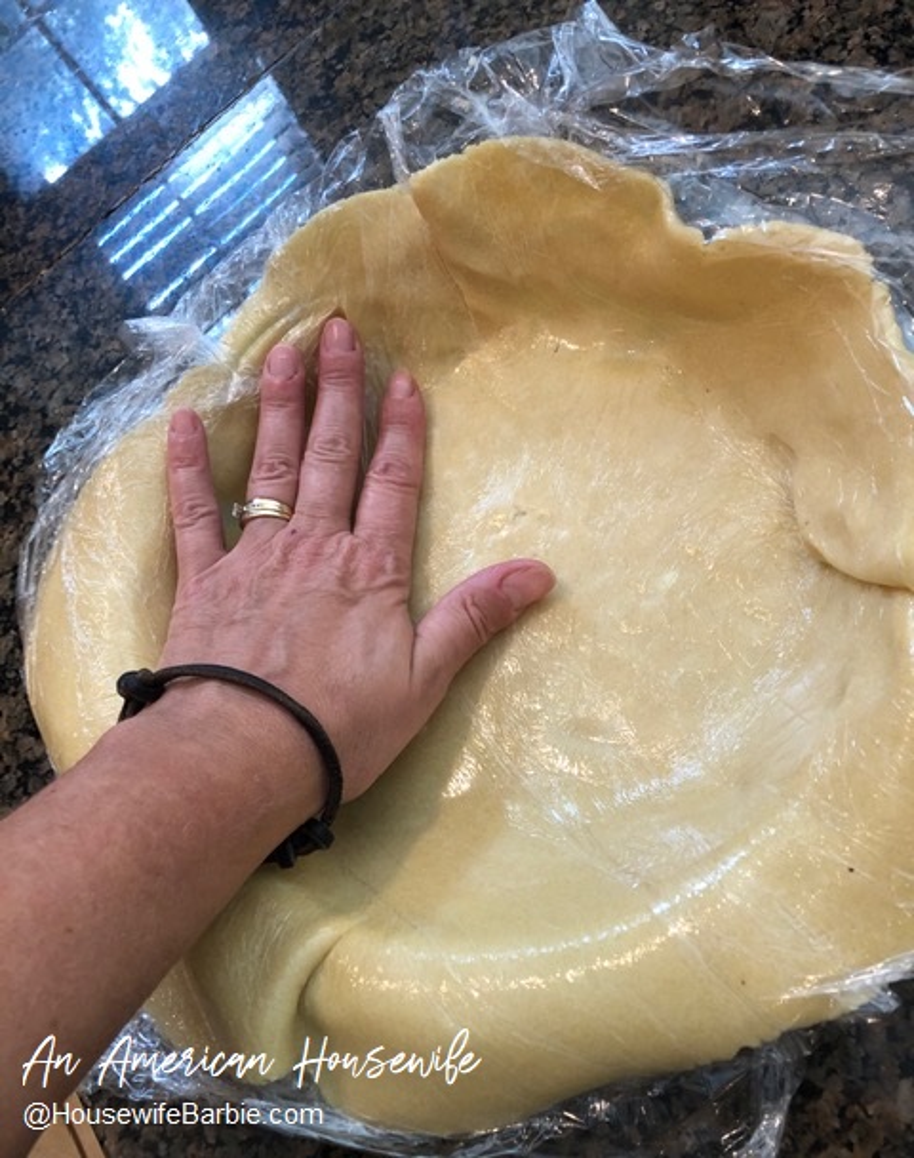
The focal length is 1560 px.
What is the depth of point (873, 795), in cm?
49.8
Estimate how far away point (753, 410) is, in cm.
59.4
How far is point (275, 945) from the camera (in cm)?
53.1
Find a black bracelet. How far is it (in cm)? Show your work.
Pixel: (311, 829)
Edge pixels: (164, 667), (336, 814)
Size in pixels = sqrt((336 - 164)^2 + (814 - 667)^2) = 226 px
True size: about 7.8 cm
Distance = focal length * true size / size in pixels = 1560 * 7.8 / 226 = 53.8 cm
